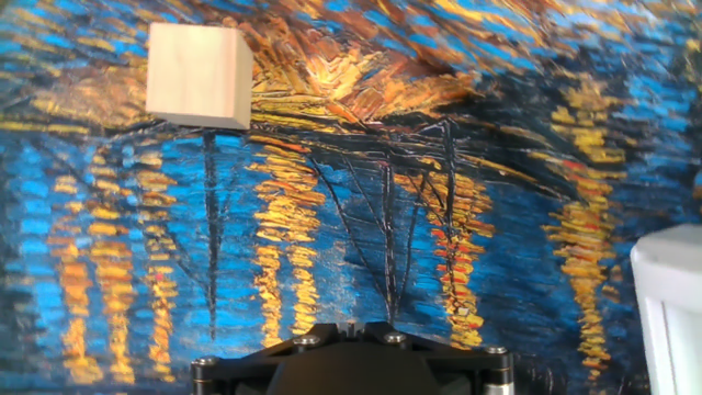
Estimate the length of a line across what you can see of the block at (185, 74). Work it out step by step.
Physical size ≈ 7.3 cm
Edge pixels: (147, 73), (251, 78)
Size in the image = √((251 - 147)² + (78 - 73)²) = 104 px
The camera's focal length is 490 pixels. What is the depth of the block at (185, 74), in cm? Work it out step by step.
Distance from the camera = focal length × physical size / size in the image = 490 × 7.3 / 104 = 34.4 cm
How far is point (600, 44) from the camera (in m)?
0.41
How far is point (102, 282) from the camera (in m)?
0.40
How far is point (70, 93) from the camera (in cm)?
39.5
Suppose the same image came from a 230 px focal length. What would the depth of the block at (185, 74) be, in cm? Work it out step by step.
Distance from the camera = focal length × physical size / size in the image = 230 × 7.3 / 104 = 16.1 cm
